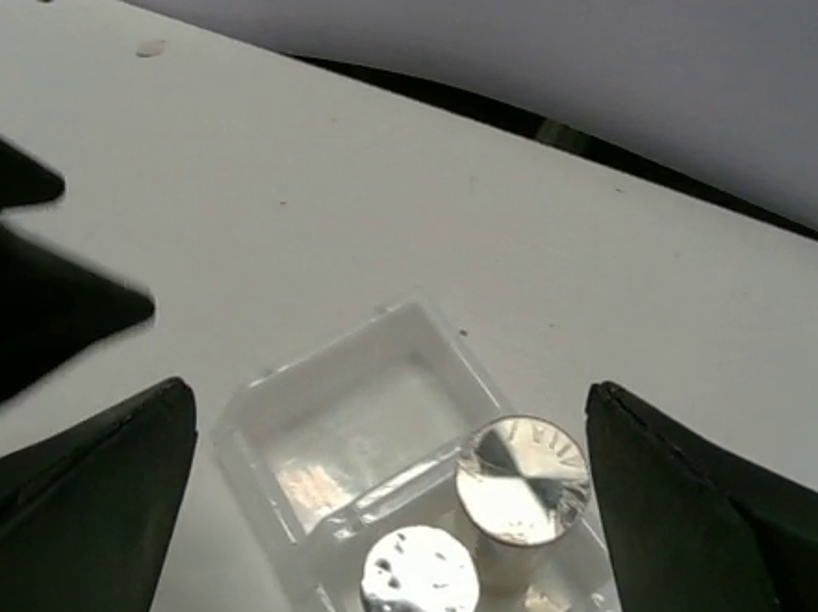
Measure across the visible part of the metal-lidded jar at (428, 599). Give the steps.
Actual size ≈ 5.7 cm
Opposite edges: (360, 586), (476, 609)
Size in pixels = √((476 − 360)² + (609 − 586)²) = 118 px
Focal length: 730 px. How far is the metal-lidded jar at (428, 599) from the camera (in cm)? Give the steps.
Distance = focal length × actual size ÷ size in pixels = 730 × 5.7 ÷ 118 = 35.3 cm
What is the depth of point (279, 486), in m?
0.520
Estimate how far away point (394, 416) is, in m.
0.556
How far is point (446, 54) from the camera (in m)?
0.703
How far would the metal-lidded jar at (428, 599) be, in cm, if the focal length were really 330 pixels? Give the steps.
Distance = focal length × actual size ÷ size in pixels = 330 × 5.7 ÷ 118 = 15.9 cm
